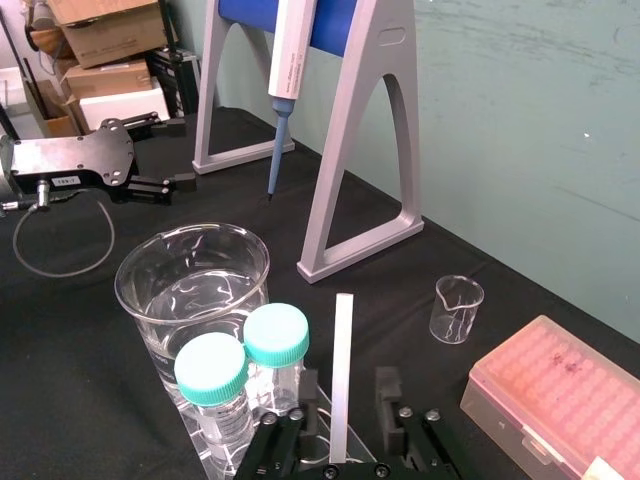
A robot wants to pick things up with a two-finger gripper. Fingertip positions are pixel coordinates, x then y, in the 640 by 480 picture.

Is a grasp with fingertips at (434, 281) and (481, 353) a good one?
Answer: Yes

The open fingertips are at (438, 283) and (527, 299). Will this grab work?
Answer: No

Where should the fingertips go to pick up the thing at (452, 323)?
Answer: [[418, 303], [486, 326]]

